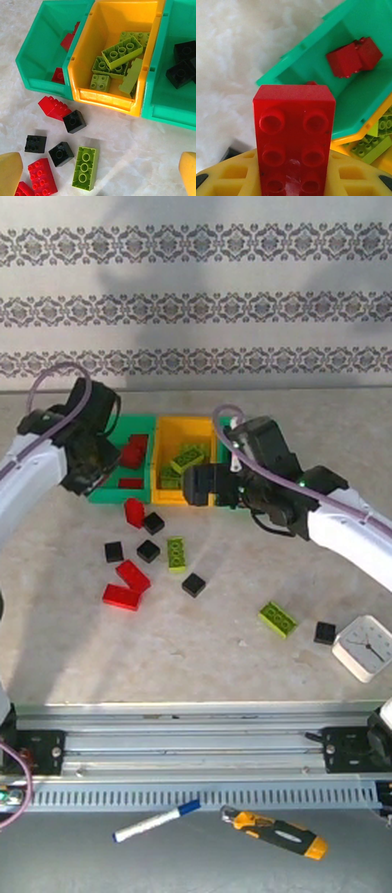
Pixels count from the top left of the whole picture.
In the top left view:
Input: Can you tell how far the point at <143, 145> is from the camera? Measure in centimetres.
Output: Estimated at 26.1 centimetres.
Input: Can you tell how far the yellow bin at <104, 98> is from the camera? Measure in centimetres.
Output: Estimated at 26.0 centimetres.
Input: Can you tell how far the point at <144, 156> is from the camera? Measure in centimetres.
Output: Estimated at 25.5 centimetres.
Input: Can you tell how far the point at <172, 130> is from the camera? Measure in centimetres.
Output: Estimated at 25.3 centimetres.
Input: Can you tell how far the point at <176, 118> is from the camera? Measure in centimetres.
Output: Estimated at 22.2 centimetres.
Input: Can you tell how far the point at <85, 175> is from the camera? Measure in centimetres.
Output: Estimated at 25.4 centimetres.
